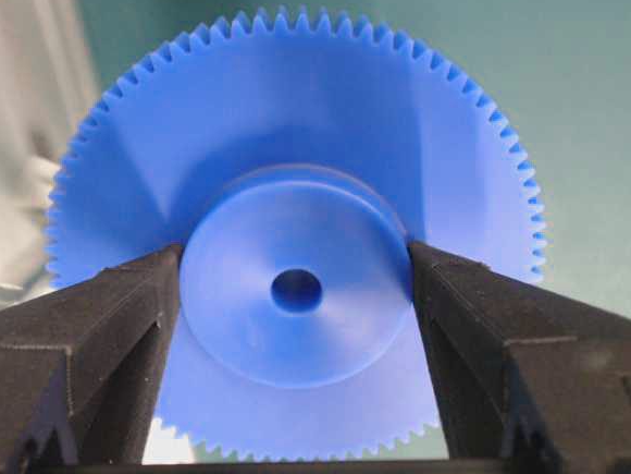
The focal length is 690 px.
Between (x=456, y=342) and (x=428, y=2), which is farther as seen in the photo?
(x=428, y=2)

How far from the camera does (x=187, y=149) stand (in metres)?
0.166

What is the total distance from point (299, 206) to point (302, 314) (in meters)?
0.028

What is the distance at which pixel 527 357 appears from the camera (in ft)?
0.312

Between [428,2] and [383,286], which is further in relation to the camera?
[428,2]

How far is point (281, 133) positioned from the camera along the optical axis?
165mm

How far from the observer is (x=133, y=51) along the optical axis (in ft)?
0.832

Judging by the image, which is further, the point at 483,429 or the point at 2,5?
the point at 2,5

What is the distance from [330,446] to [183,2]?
0.527 feet

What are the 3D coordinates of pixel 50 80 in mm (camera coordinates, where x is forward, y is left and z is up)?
(240, 92, 55)

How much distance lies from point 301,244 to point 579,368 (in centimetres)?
8.1

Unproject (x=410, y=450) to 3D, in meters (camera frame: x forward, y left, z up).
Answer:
(0.317, -0.043, -0.097)

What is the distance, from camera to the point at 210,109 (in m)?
0.162

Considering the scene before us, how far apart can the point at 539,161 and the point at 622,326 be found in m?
0.177

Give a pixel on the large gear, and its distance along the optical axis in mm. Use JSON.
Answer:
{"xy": [296, 209], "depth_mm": 158}

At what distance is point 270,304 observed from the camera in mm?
167

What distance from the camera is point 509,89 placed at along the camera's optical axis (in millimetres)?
257

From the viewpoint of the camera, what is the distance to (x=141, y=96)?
0.528 feet
